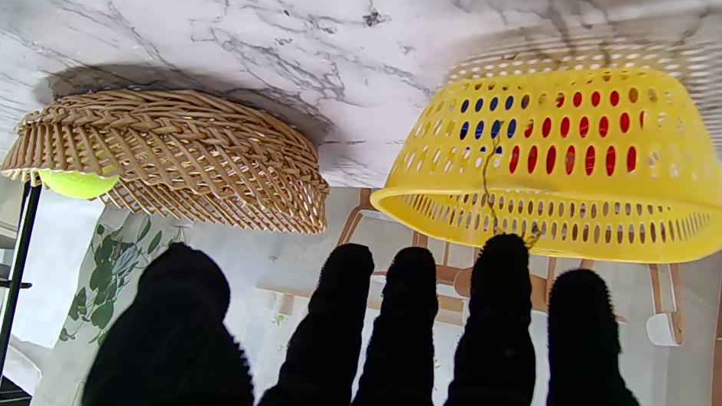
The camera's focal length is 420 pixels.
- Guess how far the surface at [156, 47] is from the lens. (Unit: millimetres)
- 250mm
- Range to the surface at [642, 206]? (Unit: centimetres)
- 25.6cm
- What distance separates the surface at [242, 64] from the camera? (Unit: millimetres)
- 251mm
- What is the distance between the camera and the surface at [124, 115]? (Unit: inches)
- 11.3in
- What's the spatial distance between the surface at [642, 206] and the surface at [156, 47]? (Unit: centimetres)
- 30.9cm
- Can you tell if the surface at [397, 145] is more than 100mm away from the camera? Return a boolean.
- True
